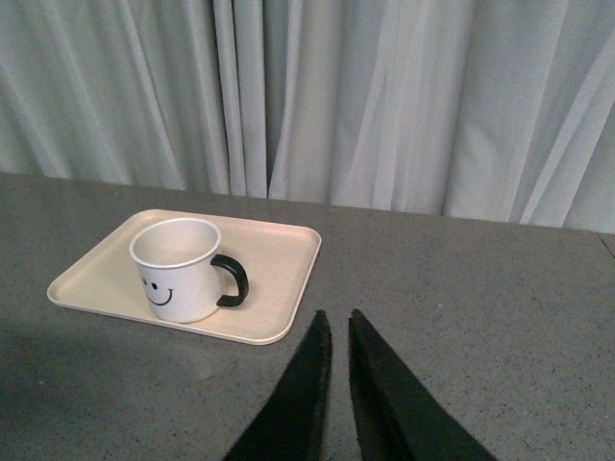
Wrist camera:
1. Where along the depth axis is point (88, 345), counting from the camera?
40.5 centimetres
2. How far back from the lens is point (558, 109)?
48.8 centimetres
3. Camera distance of point (449, 71)?
52.0 centimetres
4. Let me know the depth of point (160, 269).
37.5 centimetres
